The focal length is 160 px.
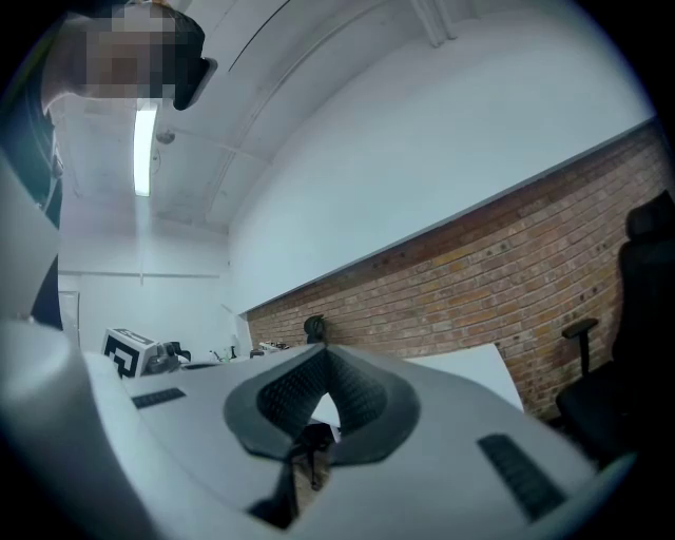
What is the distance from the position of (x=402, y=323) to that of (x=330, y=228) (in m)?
0.746

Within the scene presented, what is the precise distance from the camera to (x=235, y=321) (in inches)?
81.84

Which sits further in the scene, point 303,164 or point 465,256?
point 303,164

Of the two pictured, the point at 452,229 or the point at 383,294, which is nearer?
the point at 452,229

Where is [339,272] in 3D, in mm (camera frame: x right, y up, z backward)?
(23, -20, -1169)

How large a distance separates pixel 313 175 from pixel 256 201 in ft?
3.316

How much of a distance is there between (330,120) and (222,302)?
2564mm

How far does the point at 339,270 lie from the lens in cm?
108.7

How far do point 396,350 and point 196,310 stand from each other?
2.381m

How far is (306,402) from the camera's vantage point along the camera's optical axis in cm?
8.1

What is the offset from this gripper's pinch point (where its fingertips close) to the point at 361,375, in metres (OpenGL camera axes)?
(0.021, -0.004, 0.030)

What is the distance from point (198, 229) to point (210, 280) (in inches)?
34.34

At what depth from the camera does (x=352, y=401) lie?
0.257ft

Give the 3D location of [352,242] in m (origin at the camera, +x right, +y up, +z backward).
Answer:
(0.100, 0.166, -0.947)

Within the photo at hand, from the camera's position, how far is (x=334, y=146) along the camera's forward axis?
41.44 inches

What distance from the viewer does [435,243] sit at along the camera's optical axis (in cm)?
78.2

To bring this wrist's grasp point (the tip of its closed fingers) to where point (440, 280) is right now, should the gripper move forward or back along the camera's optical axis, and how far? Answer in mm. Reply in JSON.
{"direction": "forward", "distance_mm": 656}

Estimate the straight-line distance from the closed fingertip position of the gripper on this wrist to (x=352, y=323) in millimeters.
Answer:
1034

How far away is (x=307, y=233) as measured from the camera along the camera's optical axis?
118.9cm

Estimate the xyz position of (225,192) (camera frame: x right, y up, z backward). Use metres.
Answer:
(-1.527, 1.069, -1.840)

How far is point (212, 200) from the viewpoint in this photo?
1.865 m

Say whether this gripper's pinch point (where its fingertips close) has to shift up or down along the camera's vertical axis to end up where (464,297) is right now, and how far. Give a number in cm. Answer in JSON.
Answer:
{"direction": "down", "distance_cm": 8.9}

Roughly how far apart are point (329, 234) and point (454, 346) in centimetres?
99.2

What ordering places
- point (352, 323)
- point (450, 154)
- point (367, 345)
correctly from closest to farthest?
point (450, 154) → point (367, 345) → point (352, 323)

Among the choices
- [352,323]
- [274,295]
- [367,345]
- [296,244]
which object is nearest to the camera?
[367,345]

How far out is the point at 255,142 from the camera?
139.3cm

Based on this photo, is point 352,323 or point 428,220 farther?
point 352,323
